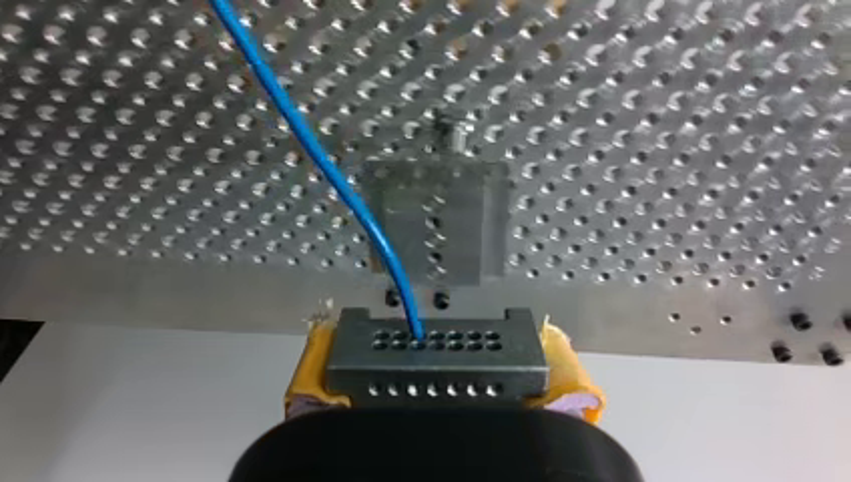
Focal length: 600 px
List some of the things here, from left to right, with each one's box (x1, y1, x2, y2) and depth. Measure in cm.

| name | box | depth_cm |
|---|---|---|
| small metal bolt | [452, 123, 470, 155] | 28.9 |
| small metal bolt | [789, 311, 813, 331] | 36.3 |

